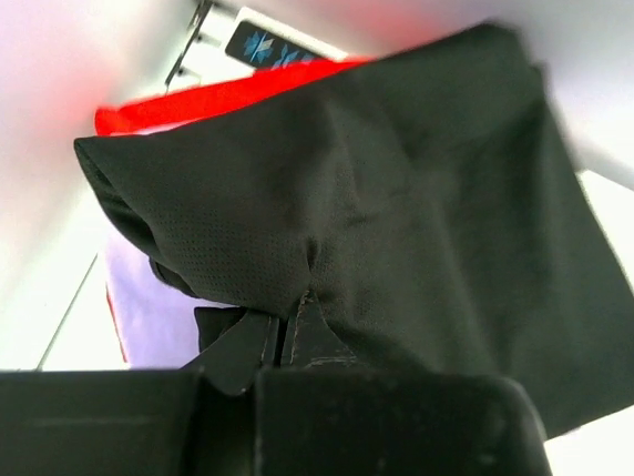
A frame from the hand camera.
The distance between the lens and point [54, 138] is twenty-six centimetres.
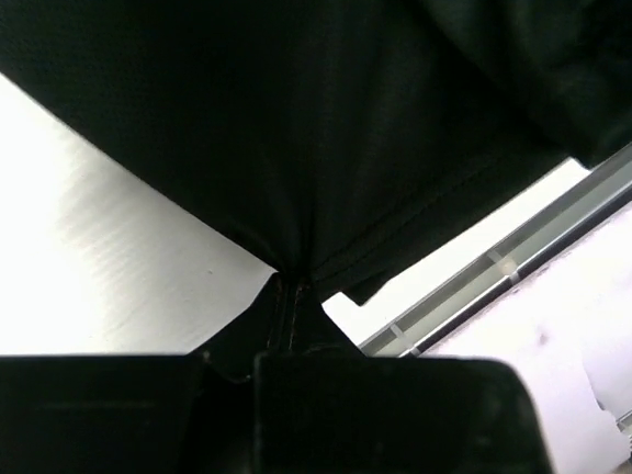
The distance between the lens and point [66, 126] is ten centimetres.
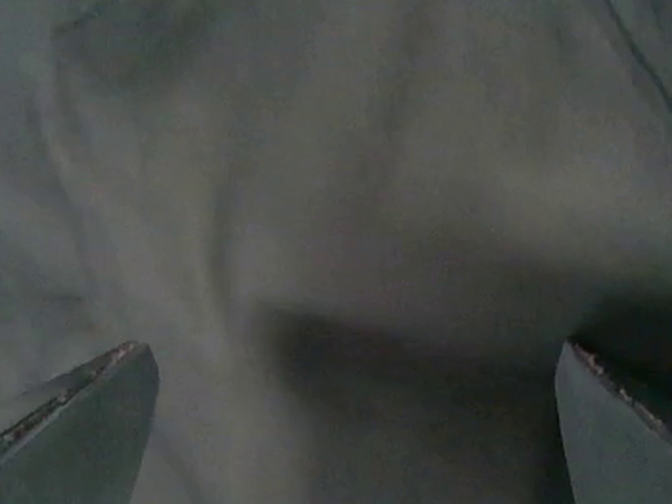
The distance between the lens and point [403, 106] is fifteen centimetres.
